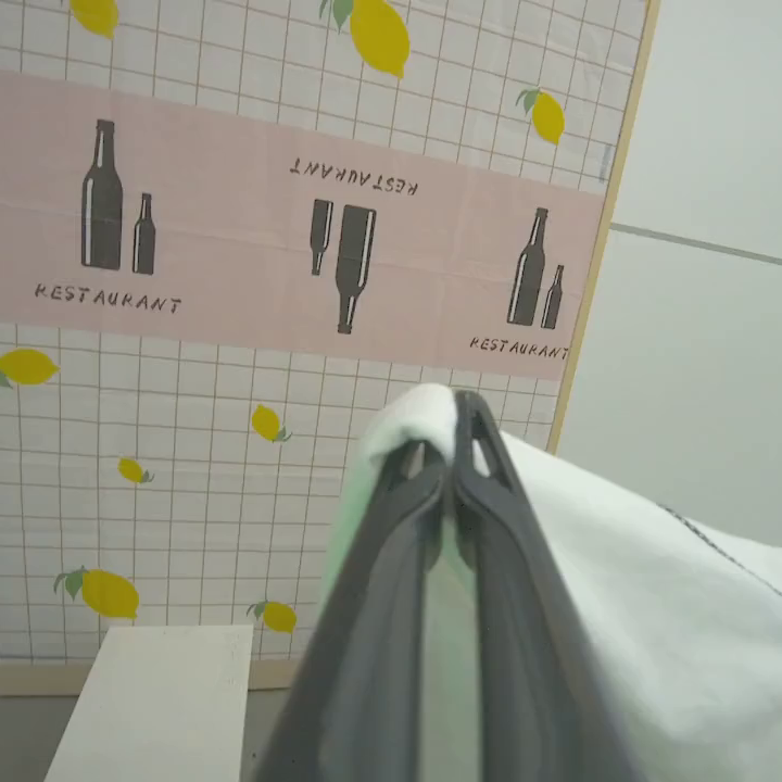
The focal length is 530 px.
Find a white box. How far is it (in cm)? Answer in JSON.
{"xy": [168, 695], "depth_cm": 71.7}
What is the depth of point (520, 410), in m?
0.878
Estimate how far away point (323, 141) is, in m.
0.698
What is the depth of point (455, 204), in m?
0.765
